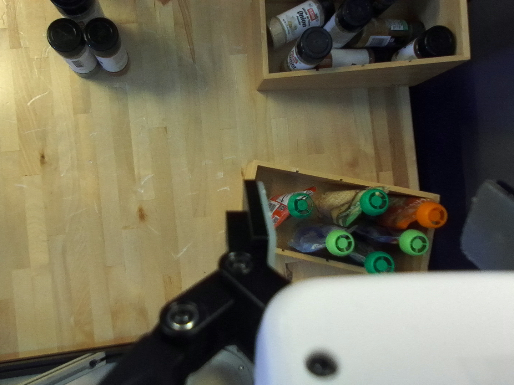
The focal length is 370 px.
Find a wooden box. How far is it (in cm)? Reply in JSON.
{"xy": [400, 72], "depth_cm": 54.7}
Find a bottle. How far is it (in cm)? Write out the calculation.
Pixel: (65, 39)
Edges: (59, 55), (85, 42)
Apparent span = √((85 - 59)² + (55 - 42)²) = 29 px
Physical span ≈ 3.6 cm
Depth = focal length × physical span / apparent span = 370 × 3.6 / 29 = 45.9 cm
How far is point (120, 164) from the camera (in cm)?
58.8
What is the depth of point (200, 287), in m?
0.113
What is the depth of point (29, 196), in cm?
57.6
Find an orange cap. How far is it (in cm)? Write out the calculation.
Pixel: (431, 213)
Edges: (428, 227), (434, 202)
Apparent span = √((434 - 428)² + (227 - 202)²) = 26 px
Physical span ≈ 3.2 cm
Depth = focal length × physical span / apparent span = 370 × 3.2 / 26 = 45.5 cm
